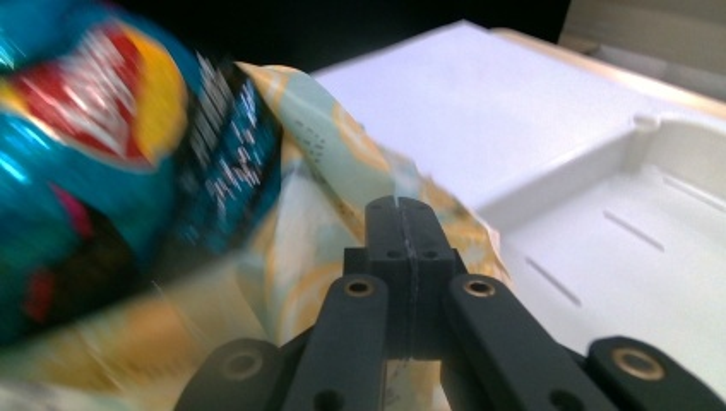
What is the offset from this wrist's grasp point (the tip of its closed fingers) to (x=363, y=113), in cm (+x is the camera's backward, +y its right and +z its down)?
(-24.2, -0.8, -9.3)

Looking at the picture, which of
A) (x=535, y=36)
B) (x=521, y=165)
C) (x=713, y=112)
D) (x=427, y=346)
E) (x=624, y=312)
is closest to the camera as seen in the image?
(x=427, y=346)

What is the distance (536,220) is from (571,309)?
6.1 centimetres

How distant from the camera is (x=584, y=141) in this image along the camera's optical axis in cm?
28.1

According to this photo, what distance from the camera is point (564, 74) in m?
0.356

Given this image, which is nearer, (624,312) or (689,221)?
(624,312)

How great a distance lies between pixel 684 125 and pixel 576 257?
11.0 centimetres

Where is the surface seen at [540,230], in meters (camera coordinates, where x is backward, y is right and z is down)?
(-0.224, 0.107, 0.015)

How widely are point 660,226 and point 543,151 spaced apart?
3.61 inches

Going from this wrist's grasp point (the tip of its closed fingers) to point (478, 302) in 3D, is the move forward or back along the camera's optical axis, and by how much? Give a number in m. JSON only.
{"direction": "back", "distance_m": 0.047}

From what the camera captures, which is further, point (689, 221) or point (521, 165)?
point (521, 165)

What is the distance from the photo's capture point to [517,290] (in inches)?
7.77

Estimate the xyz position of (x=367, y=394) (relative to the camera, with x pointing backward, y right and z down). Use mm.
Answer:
(-46, 1, 24)

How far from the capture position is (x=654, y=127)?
22.7 centimetres

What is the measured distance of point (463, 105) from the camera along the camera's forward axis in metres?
0.342

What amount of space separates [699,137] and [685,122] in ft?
0.039

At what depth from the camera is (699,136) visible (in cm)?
22.1

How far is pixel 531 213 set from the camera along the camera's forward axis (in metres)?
0.226

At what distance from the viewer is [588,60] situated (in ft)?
1.380

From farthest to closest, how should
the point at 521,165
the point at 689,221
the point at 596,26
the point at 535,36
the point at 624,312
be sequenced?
the point at 596,26 → the point at 535,36 → the point at 521,165 → the point at 689,221 → the point at 624,312

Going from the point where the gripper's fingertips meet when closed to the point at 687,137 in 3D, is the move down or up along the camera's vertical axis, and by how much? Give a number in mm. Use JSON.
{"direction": "up", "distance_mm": 47}

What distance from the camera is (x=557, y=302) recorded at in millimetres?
189

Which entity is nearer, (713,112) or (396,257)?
(396,257)

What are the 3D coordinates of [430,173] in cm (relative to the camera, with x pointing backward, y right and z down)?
(-27.8, 5.1, -2.3)

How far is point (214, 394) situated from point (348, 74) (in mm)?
414

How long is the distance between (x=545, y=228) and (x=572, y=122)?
0.415ft

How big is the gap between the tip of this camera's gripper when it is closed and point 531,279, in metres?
0.125
